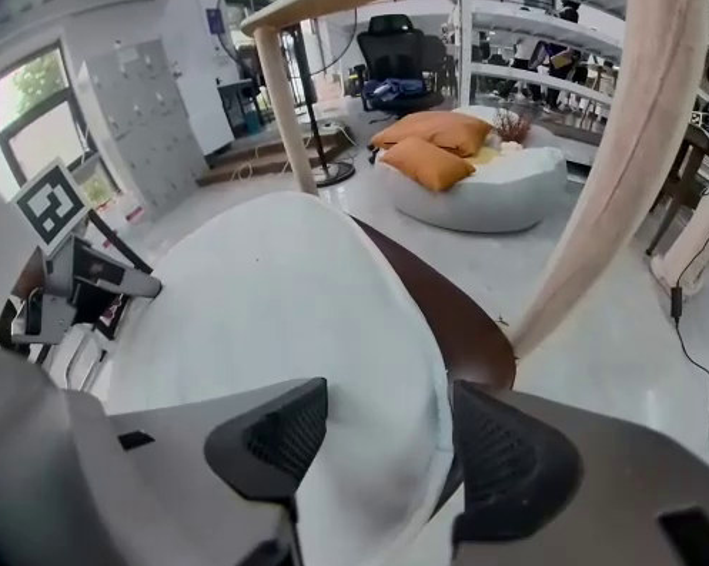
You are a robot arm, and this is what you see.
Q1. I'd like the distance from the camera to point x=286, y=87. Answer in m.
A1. 0.219 m.

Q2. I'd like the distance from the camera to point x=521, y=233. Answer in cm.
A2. 75.7 cm.

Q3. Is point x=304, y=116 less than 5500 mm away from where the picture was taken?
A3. Yes.

